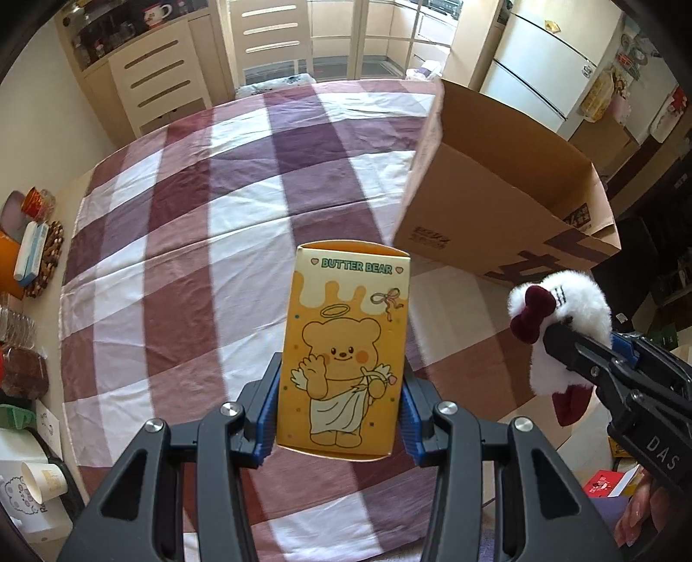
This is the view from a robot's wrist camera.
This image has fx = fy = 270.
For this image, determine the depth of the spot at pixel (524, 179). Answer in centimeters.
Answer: Around 28.3 cm
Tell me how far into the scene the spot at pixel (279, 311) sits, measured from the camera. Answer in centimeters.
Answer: Around 28.4 cm
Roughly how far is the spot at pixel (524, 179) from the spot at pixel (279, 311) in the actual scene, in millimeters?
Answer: Around 370 mm
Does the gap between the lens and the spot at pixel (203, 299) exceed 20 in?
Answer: No
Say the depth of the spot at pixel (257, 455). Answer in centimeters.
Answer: Around 6.4 cm
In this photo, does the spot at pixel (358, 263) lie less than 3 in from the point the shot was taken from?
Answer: No
